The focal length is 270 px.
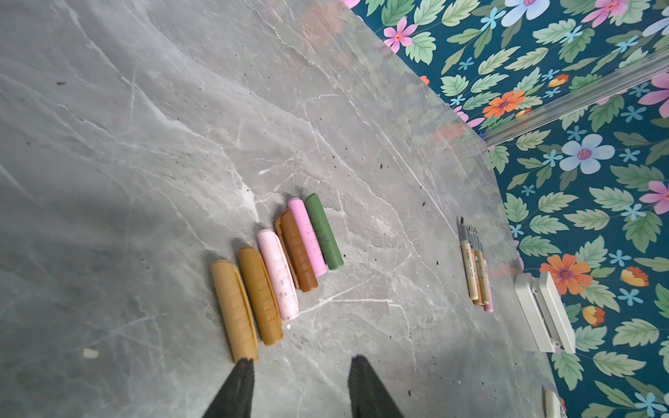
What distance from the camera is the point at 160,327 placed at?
125 mm

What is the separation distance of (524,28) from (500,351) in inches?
20.97

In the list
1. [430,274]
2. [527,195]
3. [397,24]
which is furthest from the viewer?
[527,195]

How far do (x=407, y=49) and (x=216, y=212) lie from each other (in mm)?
509

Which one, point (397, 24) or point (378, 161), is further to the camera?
point (397, 24)

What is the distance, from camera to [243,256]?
160 millimetres

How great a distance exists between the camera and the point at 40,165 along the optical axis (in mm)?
109

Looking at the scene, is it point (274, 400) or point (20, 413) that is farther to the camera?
point (274, 400)

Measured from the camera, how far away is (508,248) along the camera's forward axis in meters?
0.650

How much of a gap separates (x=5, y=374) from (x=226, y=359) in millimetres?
89

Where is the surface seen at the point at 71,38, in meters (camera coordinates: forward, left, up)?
(0.133, 0.144, 0.088)

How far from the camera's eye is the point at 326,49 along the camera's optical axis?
32.5 cm

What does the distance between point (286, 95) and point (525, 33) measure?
53.9 cm

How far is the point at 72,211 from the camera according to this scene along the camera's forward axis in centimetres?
11.2

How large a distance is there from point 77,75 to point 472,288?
48.0cm

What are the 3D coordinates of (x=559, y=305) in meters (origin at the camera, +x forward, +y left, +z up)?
(0.585, -0.446, -0.182)

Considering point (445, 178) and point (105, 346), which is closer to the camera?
point (105, 346)

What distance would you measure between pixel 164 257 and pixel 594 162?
89.3cm

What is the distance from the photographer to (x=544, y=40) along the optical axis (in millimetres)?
575

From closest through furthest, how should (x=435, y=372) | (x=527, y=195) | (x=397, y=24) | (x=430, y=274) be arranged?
(x=435, y=372), (x=430, y=274), (x=397, y=24), (x=527, y=195)

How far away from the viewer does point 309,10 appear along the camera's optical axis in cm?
32.3

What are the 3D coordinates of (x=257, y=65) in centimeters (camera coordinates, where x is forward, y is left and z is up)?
(23.2, 6.9, 11.8)

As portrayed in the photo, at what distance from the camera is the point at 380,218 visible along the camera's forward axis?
0.990 feet
